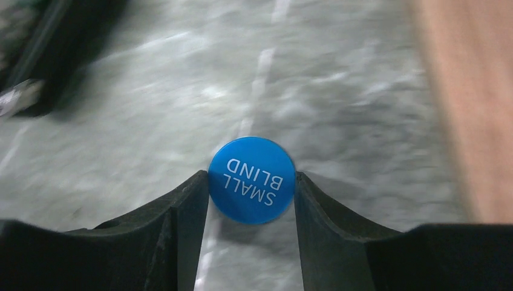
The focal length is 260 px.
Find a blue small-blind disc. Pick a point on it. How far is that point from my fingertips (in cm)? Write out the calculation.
Where the fingertips would meet: at (251, 177), depth ≈ 14.9 cm
Blue small-blind disc: at (251, 170), depth ≈ 14.7 cm
Forward = object depth - fingertip depth = 14.7 - 14.9 = -0.2 cm
Right of the fingertips ≈ 0.1 cm
Down from the fingertips ≈ -0.4 cm
Total distance = sqrt(forward^2 + right^2 + down^2) = sqrt((-0.2)^2 + 0.1^2 + (-0.4)^2) = 0.5 cm
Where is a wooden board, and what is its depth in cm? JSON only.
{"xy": [465, 26], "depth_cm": 13.0}
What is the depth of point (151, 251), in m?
0.063
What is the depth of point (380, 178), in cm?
15.1
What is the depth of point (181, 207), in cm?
9.0
